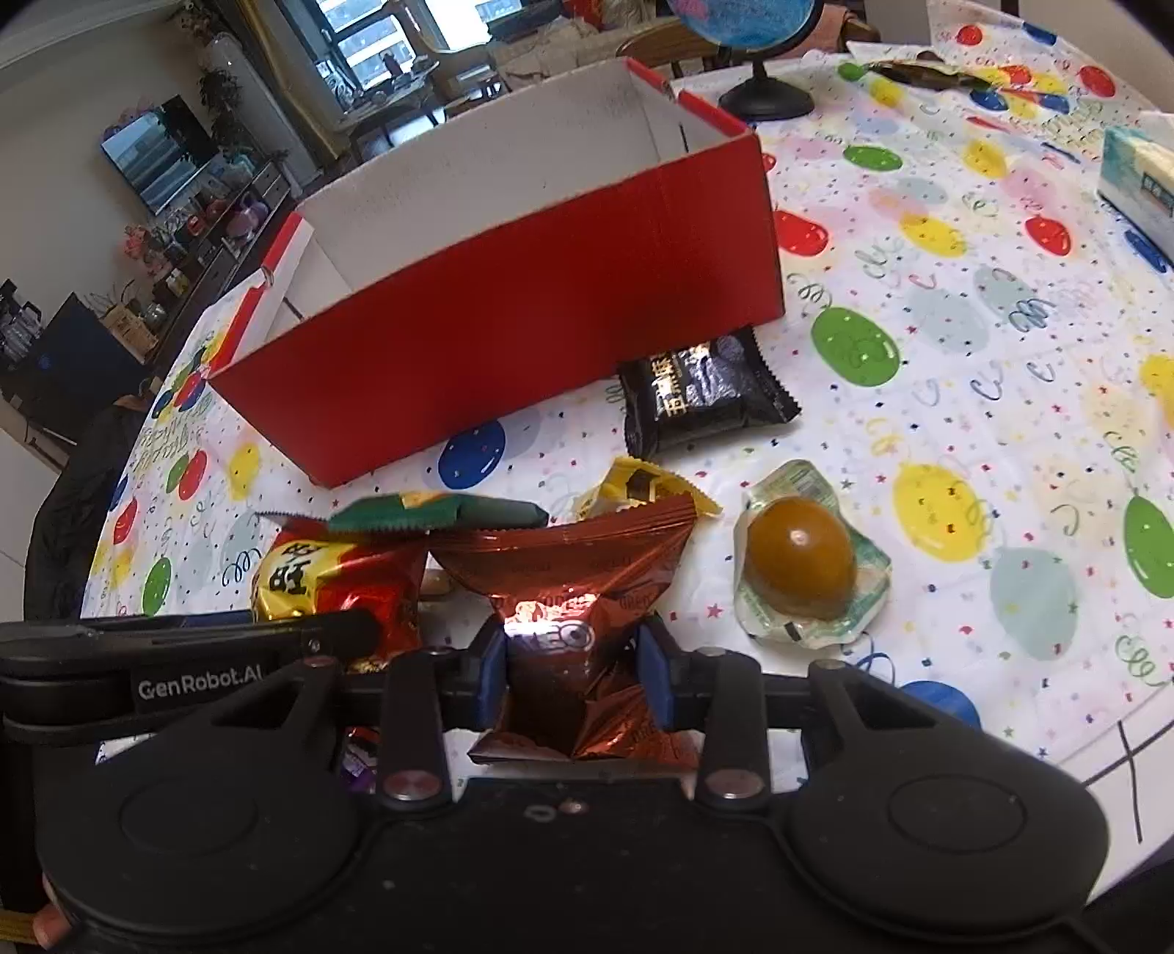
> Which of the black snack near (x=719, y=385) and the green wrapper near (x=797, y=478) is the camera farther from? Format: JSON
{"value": "black snack"}
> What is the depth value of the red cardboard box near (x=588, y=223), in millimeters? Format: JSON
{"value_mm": 190}
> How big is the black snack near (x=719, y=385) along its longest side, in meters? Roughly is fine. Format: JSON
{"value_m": 0.07}
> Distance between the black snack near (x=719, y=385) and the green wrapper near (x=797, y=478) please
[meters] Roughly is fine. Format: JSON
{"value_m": 0.05}
